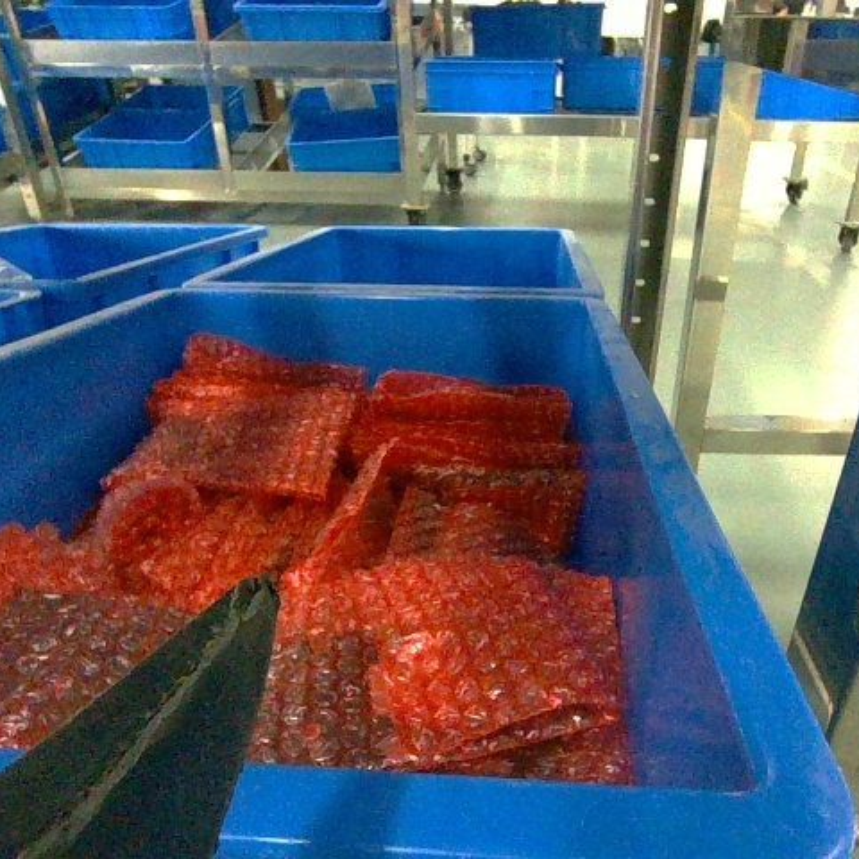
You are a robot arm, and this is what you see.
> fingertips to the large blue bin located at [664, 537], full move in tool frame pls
4.0 centimeters right; 6.1 centimeters down; 9.6 centimeters forward
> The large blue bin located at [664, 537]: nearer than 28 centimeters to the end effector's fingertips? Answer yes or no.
Yes
